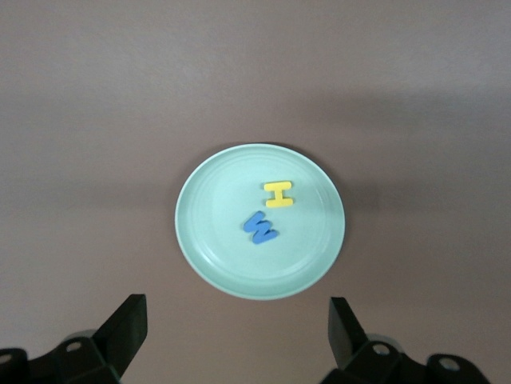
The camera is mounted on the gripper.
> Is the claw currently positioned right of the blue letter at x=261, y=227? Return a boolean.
False
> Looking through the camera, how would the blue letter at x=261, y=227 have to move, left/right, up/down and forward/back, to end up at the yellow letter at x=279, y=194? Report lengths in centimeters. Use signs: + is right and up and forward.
(2.1, 4.0, -1.6)
